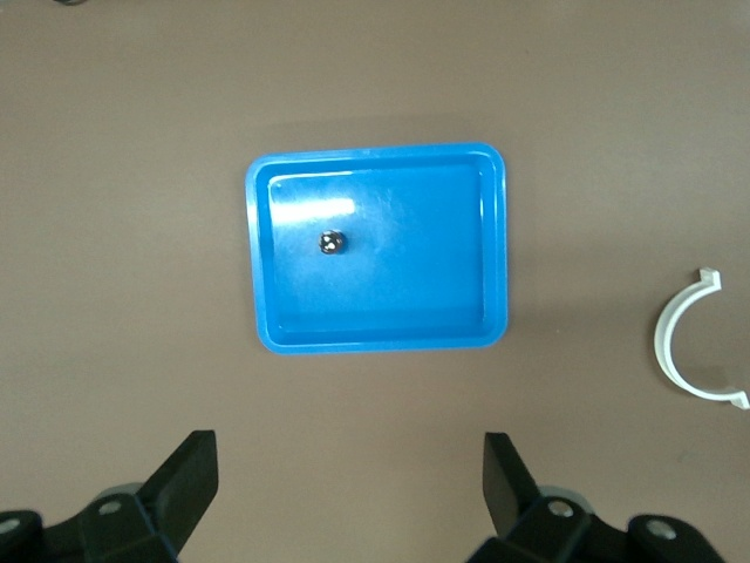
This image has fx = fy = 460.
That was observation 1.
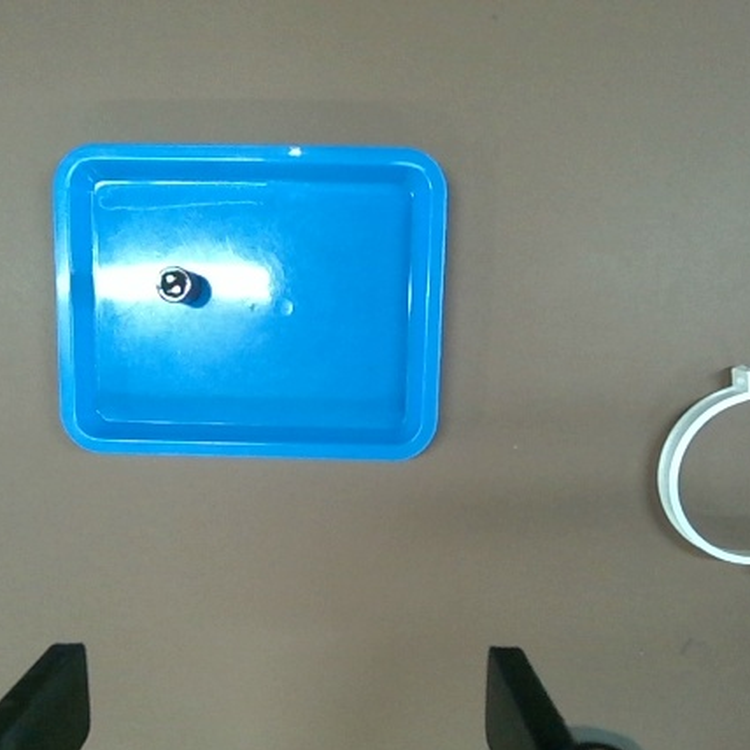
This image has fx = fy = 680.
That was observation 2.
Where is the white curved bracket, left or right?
Right

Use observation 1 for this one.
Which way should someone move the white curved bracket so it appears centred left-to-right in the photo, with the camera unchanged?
Left

